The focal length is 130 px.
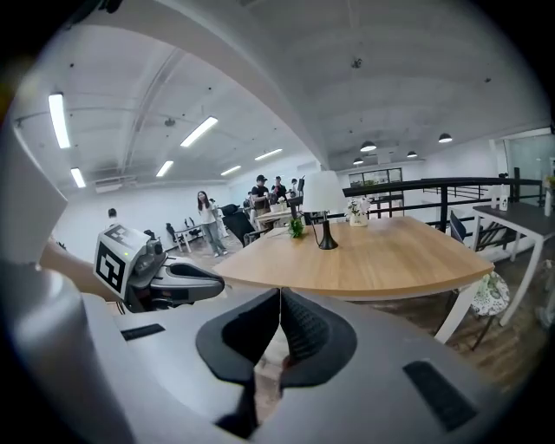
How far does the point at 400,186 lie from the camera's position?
90.4 cm

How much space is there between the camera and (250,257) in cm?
73.7

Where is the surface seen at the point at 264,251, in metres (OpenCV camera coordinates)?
(-0.101, 0.177, 0.791)

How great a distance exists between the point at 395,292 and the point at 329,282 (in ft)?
0.664

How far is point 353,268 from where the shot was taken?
43.4cm

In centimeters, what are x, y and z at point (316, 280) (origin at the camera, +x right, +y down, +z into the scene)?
(12.3, 19.9, 42.6)

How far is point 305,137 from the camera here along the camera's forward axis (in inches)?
97.20

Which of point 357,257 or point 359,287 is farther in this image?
point 357,257

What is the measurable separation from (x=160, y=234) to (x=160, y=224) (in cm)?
45.0

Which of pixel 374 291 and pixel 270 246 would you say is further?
pixel 270 246

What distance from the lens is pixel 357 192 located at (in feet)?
3.589

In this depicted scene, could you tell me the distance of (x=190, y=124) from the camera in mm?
2824

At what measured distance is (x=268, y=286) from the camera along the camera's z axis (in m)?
0.463

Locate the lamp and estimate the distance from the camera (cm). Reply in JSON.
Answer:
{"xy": [323, 202], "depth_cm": 54.3}

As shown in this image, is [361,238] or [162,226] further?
[162,226]

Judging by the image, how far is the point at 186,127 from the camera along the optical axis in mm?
2862

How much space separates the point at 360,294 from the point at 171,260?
469mm

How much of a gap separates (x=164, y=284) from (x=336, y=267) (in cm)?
51.1
